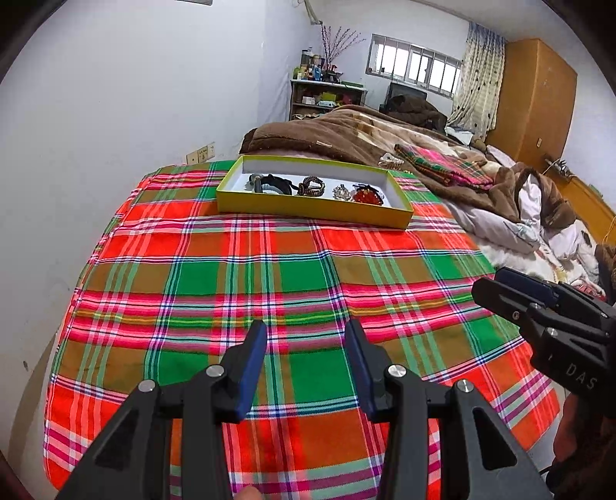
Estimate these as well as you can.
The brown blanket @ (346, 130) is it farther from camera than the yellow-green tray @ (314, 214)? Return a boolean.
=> true
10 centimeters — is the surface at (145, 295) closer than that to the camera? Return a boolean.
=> false
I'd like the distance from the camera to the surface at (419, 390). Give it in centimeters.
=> 6.5 centimeters
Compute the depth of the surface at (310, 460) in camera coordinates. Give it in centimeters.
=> 11.9 centimeters
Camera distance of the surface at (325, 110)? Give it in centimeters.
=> 201.2 centimeters
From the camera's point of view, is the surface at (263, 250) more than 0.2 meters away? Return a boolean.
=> true
